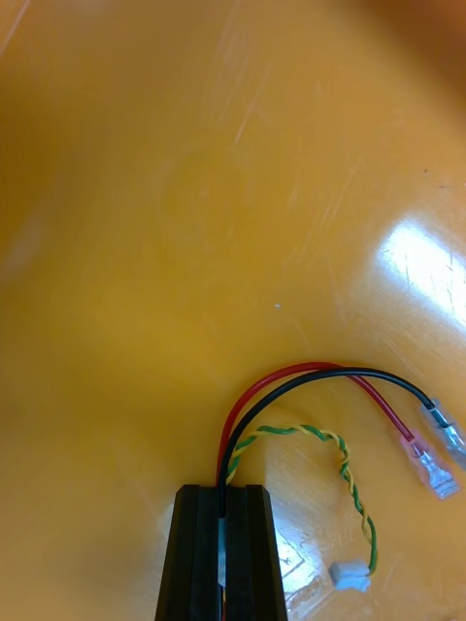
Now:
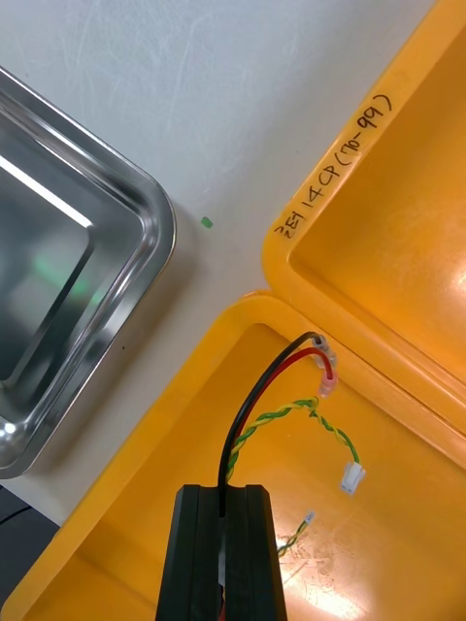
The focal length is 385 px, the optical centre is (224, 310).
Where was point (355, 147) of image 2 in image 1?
out of view
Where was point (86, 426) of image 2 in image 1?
out of view
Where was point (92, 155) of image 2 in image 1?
out of view
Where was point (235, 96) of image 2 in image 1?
out of view
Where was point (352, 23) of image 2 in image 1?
out of view
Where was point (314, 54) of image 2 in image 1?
out of view
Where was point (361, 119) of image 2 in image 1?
out of view
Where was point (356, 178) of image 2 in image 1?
out of view
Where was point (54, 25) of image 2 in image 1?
out of view
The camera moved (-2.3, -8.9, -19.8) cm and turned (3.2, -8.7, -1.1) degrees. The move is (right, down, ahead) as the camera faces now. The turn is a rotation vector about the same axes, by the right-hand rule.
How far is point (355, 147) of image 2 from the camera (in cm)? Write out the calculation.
Match in image 1: out of view, so can't triangulate
Depth by eye ≈ 17.9 cm
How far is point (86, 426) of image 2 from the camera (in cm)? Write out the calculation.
Match in image 1: out of view, so can't triangulate
Depth by eye ≈ 30.6 cm
